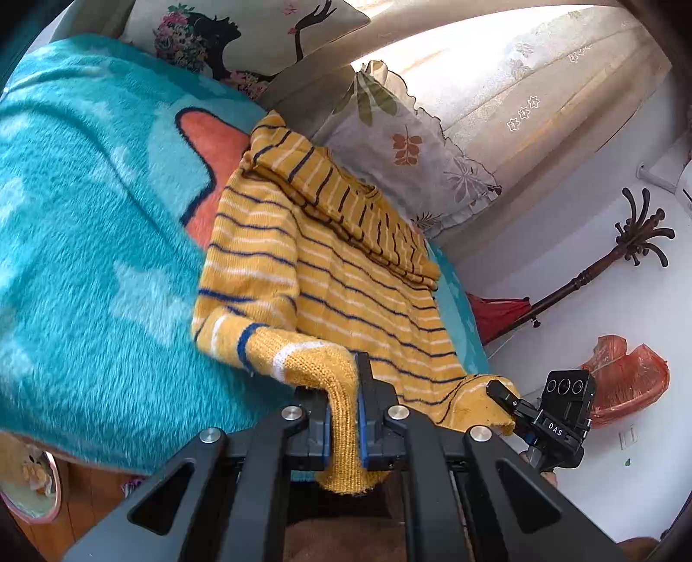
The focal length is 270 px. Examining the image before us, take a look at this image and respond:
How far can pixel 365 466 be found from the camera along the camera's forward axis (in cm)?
6.7

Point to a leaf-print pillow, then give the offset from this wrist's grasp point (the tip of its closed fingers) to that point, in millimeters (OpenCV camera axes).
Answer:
(414, 146), offset (147, -333, 352)

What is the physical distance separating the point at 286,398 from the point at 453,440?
0.133 meters

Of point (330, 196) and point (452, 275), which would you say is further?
point (452, 275)

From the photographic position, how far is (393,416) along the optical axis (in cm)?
7.6

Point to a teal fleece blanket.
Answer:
(87, 225)

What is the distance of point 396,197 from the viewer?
60.0 cm

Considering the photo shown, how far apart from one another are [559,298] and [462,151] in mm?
715

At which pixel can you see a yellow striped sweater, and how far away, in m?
(341, 268), 0.309 m

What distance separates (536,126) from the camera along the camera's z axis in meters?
0.482

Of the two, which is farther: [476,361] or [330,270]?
[476,361]

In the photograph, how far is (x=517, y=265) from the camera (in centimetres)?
106.7

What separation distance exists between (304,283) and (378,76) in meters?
0.419

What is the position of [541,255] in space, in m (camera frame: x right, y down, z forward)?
(0.948, -0.164, 1.012)

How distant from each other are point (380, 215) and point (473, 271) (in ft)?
2.315

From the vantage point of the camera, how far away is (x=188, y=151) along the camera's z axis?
21.6 centimetres

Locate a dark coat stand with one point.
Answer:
(606, 259)

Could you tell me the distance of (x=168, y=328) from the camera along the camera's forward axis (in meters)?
0.136

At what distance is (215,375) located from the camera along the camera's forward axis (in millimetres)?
144

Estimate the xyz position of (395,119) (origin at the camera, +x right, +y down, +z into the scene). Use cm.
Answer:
(10.0, -33.1, 43.5)

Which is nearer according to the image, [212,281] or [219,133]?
[212,281]
